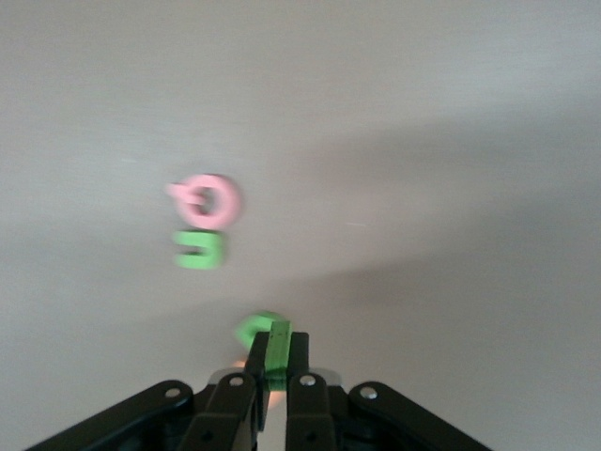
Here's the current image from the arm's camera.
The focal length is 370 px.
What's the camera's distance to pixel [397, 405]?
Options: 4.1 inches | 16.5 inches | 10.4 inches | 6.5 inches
4.1 inches
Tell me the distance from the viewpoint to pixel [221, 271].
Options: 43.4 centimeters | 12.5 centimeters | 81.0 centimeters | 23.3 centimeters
23.3 centimeters
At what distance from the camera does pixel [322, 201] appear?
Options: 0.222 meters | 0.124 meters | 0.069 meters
0.222 meters
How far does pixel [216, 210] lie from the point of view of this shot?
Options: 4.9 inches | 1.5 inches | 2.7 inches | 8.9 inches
8.9 inches
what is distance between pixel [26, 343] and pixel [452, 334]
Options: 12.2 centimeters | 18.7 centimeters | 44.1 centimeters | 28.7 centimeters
28.7 centimeters
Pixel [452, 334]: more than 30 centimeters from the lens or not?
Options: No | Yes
No
